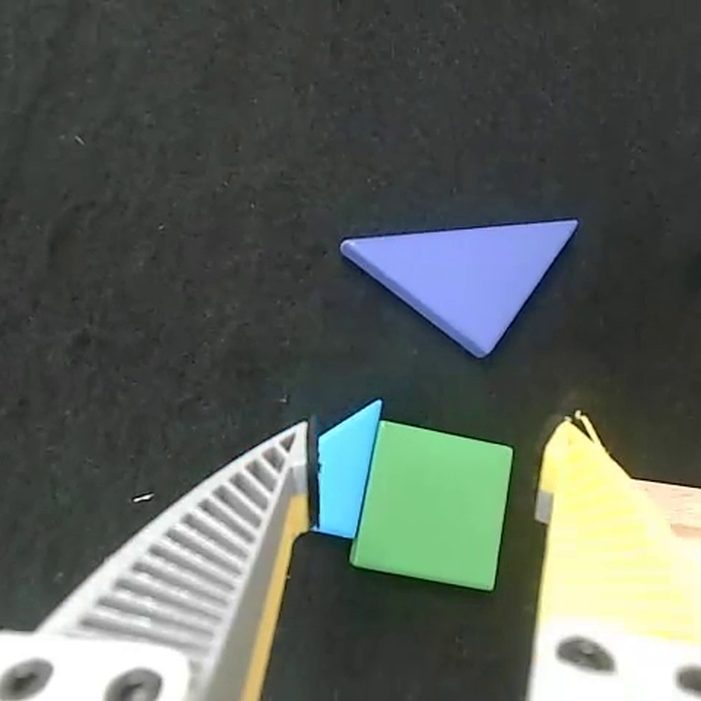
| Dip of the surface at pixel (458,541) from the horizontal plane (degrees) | 1 |
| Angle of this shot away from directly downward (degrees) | 13 |
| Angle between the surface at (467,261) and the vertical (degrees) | 89 |
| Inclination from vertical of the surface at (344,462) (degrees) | 89 |
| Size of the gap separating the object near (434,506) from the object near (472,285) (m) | 0.021 |
